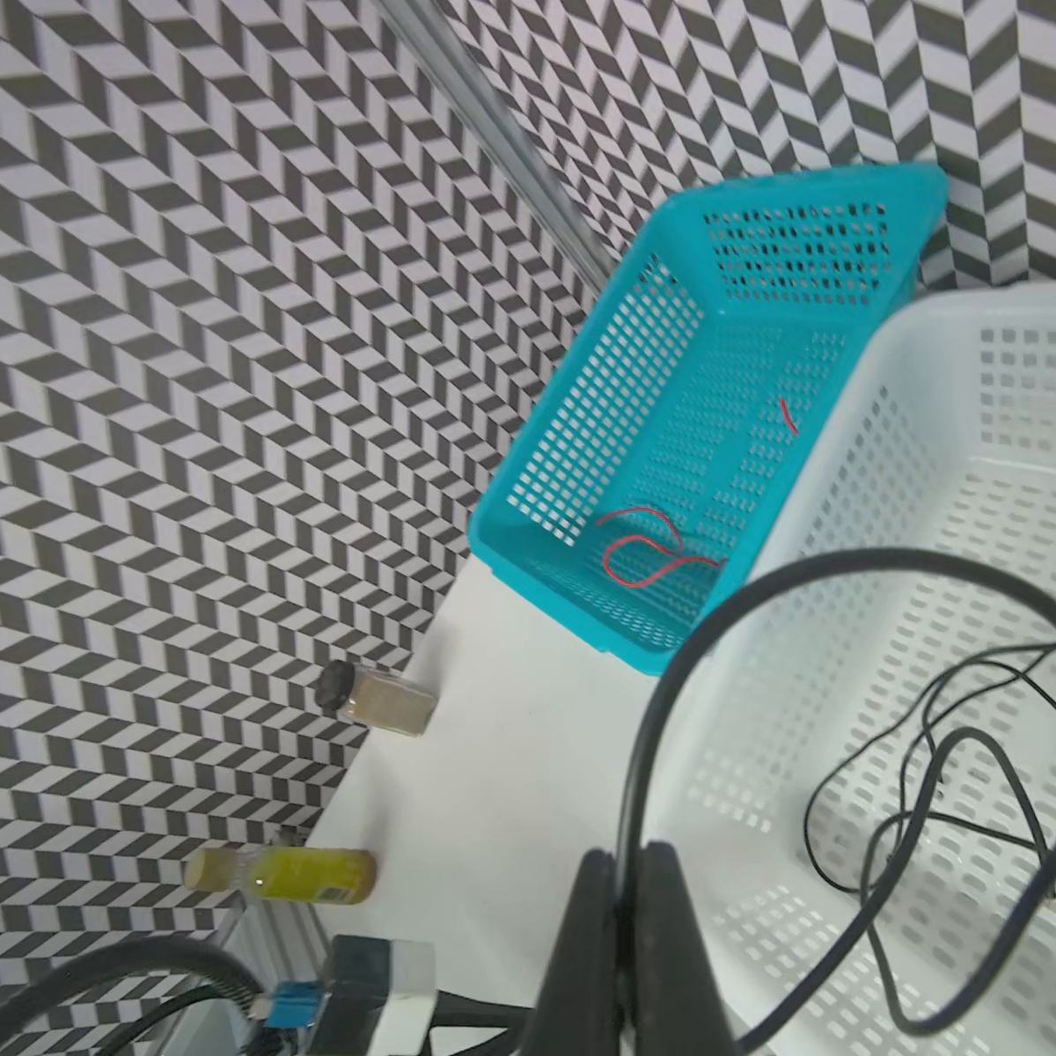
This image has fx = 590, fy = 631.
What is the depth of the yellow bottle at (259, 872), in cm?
47.5
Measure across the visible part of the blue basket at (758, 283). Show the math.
Physical size ≈ 34.0 cm
Edge pixels: (563, 625), (829, 170)
Size in pixels = √((829 - 563)² + (625 - 170)²) = 527 px
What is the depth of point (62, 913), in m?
0.56
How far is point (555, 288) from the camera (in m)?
0.71
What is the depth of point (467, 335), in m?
0.66
